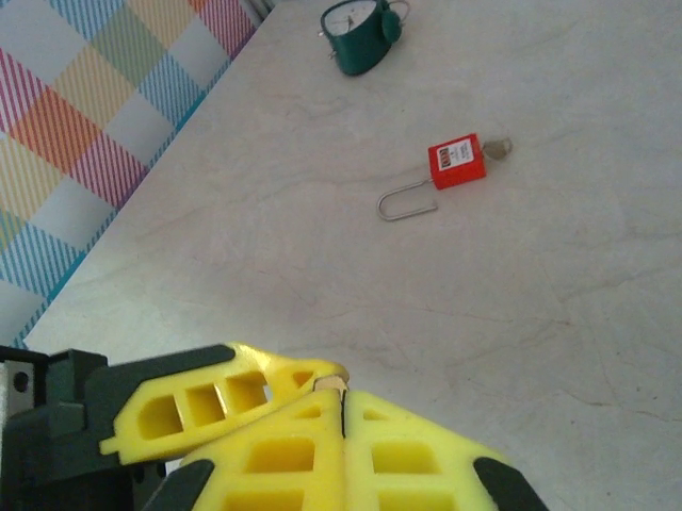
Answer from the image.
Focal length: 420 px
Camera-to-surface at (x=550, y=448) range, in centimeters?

~25.4 centimetres.

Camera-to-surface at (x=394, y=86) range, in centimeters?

~49.3 centimetres.

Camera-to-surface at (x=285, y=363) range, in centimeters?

~12.3 centimetres.

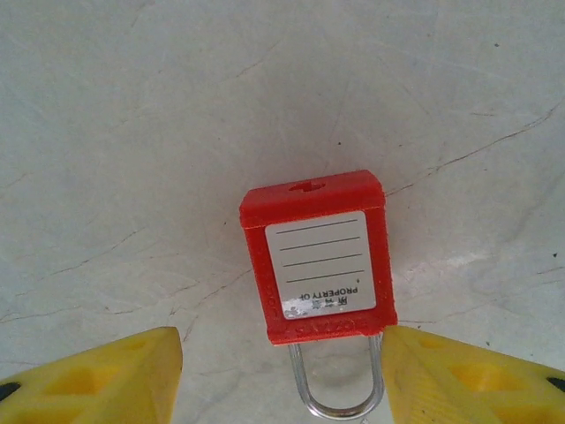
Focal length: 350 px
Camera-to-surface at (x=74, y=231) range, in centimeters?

~12.0 centimetres.

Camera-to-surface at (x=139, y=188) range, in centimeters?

~11.3 centimetres.

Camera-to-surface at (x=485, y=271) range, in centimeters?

~11.4 centimetres.

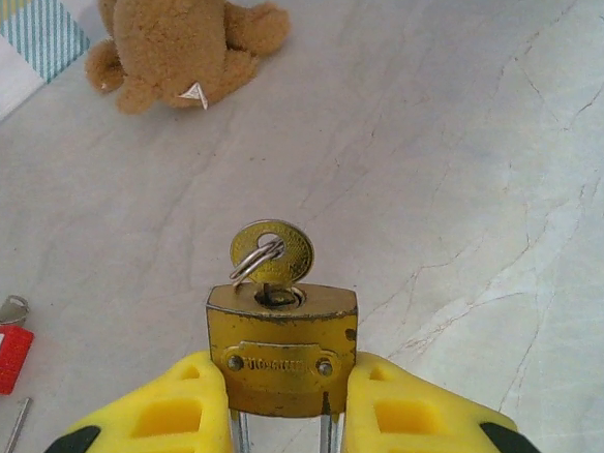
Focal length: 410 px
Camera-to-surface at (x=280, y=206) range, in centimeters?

~31.1 centimetres.

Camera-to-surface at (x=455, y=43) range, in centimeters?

~36.2 centimetres.

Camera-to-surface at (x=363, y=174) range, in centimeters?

~30.8 centimetres.

